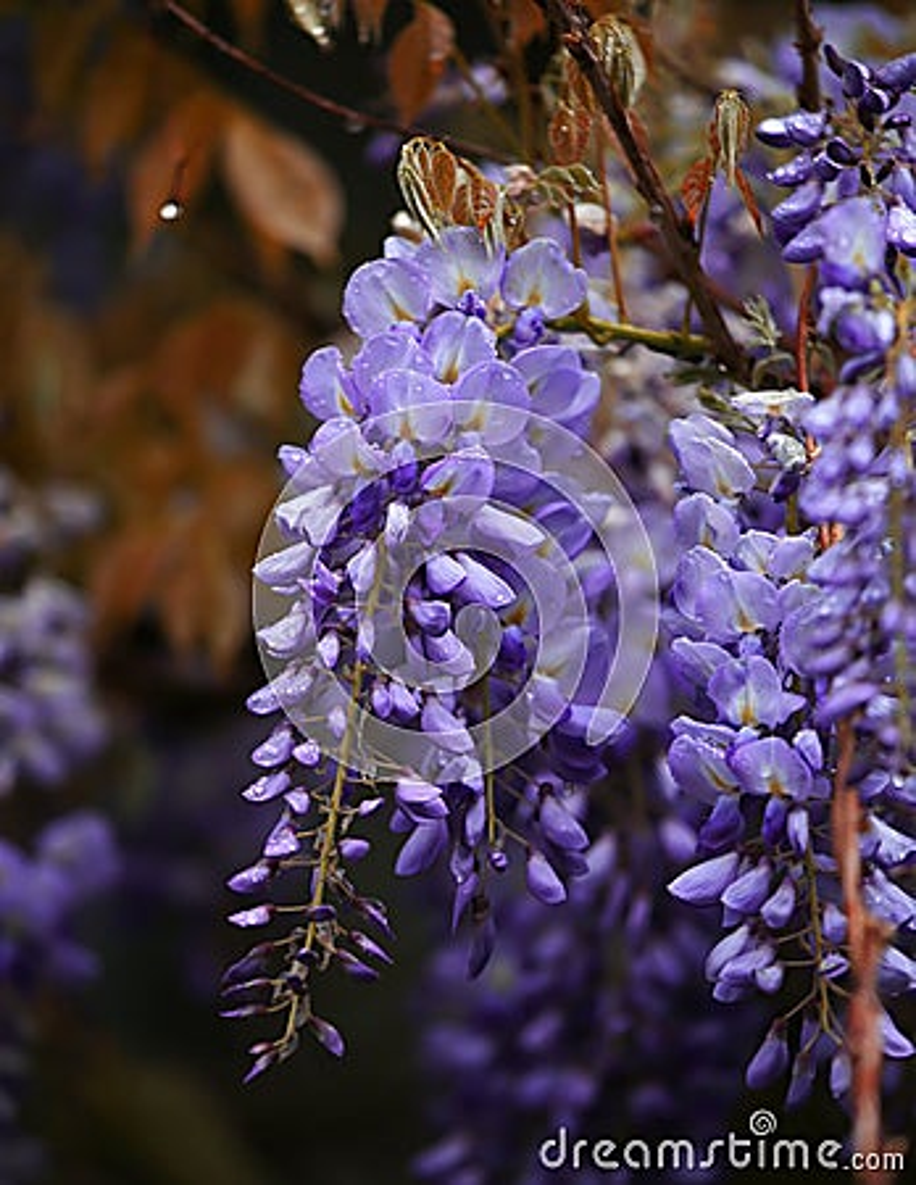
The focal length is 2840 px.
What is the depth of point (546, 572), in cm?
67.7
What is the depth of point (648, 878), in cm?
85.4
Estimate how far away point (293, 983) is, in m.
0.625
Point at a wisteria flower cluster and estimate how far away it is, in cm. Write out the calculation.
Pixel: (443, 609)
Endpoints: (332, 1044), (490, 254)
Span in pixels = sqrt((490 - 332)^2 + (1044 - 254)^2) = 806 px
Real span: about 18.6 cm
Depth = focal length * real span / span in pixels = 2840 * 18.6 / 806 = 65.5 cm
